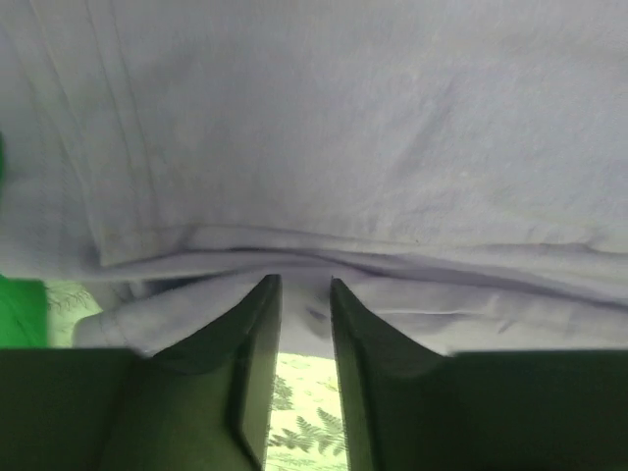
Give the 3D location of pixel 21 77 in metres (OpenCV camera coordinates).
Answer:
(-0.093, -0.053, 0.124)

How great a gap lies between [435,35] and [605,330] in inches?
6.41

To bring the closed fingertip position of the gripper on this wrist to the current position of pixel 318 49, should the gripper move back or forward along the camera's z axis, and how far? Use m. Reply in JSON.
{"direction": "back", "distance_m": 0.027}

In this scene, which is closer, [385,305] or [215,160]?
[215,160]

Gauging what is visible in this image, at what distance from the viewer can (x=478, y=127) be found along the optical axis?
14.0 centimetres

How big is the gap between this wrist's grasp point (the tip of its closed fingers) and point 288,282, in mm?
18

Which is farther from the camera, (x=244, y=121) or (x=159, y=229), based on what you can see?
(x=159, y=229)

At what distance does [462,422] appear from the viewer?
32 mm

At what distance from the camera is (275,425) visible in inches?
10.96

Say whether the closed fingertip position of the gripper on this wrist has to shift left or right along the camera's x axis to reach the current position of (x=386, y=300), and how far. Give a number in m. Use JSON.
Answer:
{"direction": "right", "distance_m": 0.037}

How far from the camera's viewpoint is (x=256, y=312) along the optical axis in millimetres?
103

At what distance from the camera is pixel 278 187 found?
0.497 ft

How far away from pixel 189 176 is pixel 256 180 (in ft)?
0.084

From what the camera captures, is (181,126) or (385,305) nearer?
(181,126)

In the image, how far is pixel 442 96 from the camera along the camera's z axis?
5.24 inches

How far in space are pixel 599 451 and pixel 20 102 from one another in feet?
0.549

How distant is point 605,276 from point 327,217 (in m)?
0.136

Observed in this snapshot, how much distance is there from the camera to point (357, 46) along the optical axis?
0.122m

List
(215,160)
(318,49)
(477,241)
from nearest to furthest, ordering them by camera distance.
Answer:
(318,49), (215,160), (477,241)

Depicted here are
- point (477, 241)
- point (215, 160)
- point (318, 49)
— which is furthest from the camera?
point (477, 241)

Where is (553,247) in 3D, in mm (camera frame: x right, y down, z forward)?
(111, 4, 171)

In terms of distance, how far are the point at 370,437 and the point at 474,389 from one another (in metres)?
0.036

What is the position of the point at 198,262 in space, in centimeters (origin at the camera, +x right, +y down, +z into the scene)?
(-4.4, 0.9, 15.7)

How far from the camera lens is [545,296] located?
17.8cm

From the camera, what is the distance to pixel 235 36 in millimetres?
119

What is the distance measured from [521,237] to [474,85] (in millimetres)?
73

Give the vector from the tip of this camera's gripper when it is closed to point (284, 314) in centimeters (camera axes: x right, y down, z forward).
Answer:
(-0.9, 1.7, 2.7)
